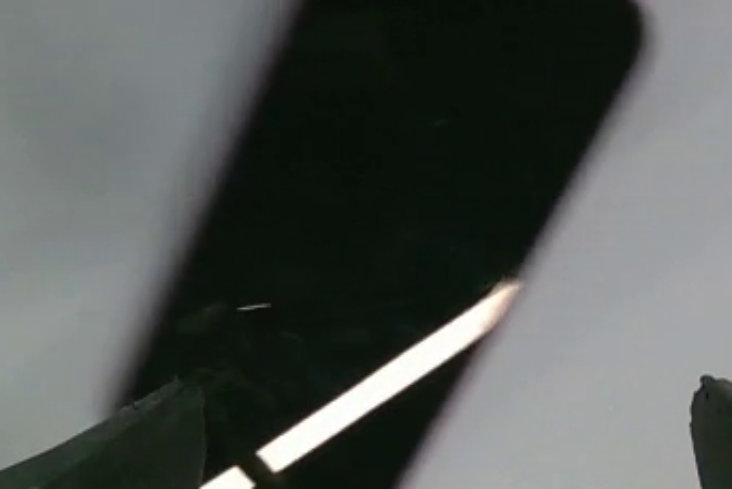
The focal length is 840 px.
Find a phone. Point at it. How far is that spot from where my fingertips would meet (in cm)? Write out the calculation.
Where the fingertips would meet: at (447, 405), depth: about 14.9 cm
Phone: at (447, 73), depth: about 17.2 cm
Ahead = object depth - fingertip depth = 17.2 - 14.9 = 2.3 cm
Right of the fingertips: about 0.0 cm
Down from the fingertips: about -6.5 cm
Total distance = sqrt(ahead^2 + right^2 + down^2) = sqrt(2.3^2 + 0.0^2 + (-6.5)^2) = 6.9 cm
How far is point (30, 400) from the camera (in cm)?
18.4
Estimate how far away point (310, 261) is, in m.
0.180
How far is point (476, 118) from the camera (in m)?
0.177
